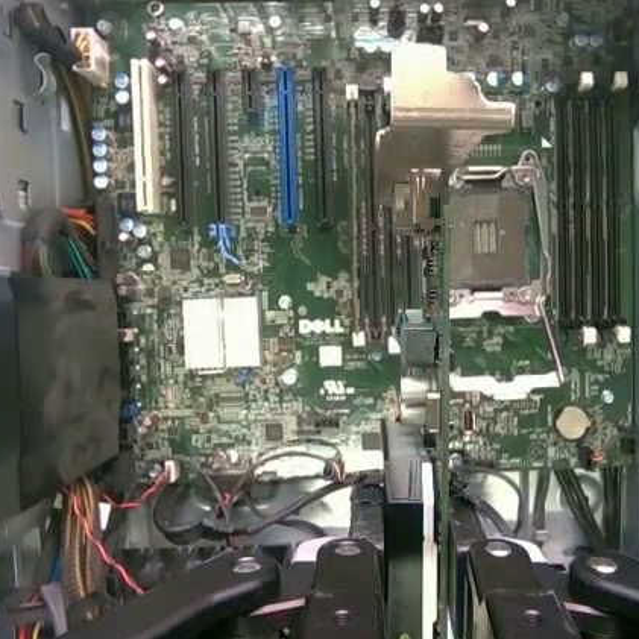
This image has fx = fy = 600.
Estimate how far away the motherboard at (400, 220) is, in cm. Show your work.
Actual span ≈ 30.5 cm
Opposite edges: (117, 225), (631, 216)
Apparent span = √((631 − 117)² + (225 − 216)²) = 514 px
Distance from the camera = focal length × actual span / apparent span = 600 × 30.5 / 514 = 35.6 cm
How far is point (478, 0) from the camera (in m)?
0.351
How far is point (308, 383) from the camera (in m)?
0.360
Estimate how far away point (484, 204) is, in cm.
35.7
